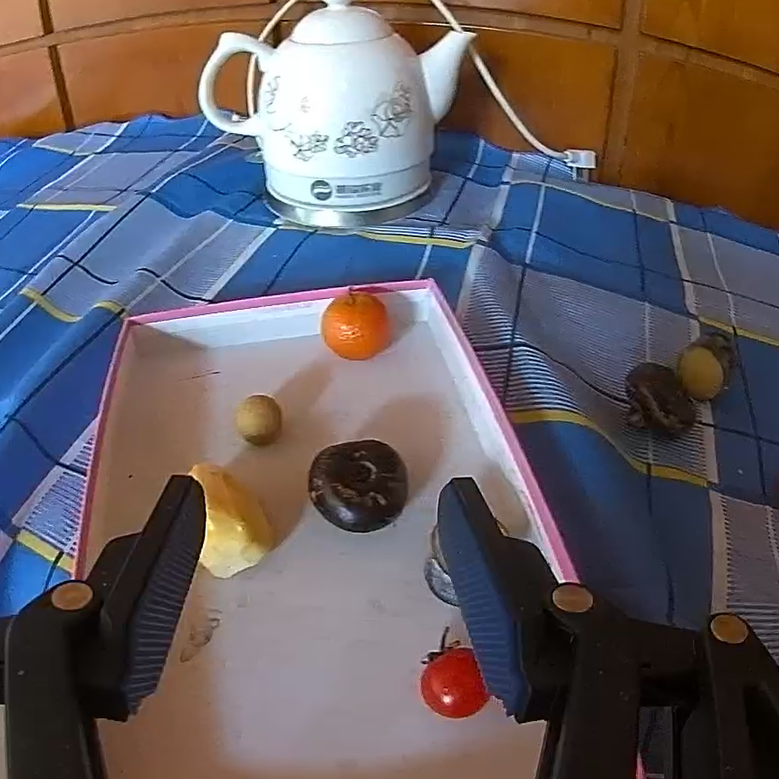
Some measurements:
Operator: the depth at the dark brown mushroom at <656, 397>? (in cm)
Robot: In camera coordinates, the dark brown mushroom at <656, 397> has a depth of 24.9 centimetres.
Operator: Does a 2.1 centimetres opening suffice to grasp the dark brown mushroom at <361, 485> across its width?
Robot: No.
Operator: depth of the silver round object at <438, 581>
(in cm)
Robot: From where the picture was taken, the silver round object at <438, 581> is about 20.2 centimetres away.
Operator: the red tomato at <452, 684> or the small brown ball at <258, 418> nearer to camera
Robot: Weighing the red tomato at <452, 684> against the small brown ball at <258, 418> for camera distance, the nearer is the red tomato.
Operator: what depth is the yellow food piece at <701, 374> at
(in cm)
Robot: Measured from the camera, the yellow food piece at <701, 374> is 27.3 centimetres away.
